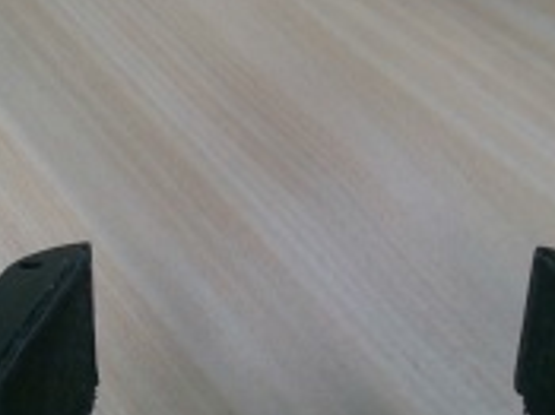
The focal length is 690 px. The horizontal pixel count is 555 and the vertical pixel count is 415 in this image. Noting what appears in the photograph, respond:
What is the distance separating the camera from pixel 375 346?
14.0cm

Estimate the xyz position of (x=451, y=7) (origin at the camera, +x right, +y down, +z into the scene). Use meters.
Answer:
(0.045, -0.052, 0.185)

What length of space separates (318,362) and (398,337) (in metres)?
0.017

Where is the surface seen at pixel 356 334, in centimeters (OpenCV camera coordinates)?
(1.6, 2.6, 14.1)

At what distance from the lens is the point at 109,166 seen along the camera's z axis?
0.514 feet

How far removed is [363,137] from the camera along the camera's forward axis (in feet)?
0.538

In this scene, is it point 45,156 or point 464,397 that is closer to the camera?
point 464,397

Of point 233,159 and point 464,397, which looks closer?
point 464,397

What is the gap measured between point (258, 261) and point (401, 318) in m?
0.032

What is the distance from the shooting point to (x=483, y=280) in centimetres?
14.8

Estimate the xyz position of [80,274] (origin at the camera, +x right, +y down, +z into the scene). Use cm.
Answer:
(-2.6, 0.9, 8.9)

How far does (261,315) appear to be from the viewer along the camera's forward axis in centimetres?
14.2

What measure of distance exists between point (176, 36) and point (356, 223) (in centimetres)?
6.7

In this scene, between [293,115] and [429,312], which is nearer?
[429,312]

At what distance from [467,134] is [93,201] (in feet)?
0.290

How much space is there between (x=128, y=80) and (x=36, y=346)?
10.6 centimetres

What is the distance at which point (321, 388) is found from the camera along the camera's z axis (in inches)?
5.33

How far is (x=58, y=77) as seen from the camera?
0.168 m

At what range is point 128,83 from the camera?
0.168 meters

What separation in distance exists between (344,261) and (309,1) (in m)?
0.074

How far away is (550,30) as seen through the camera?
183mm
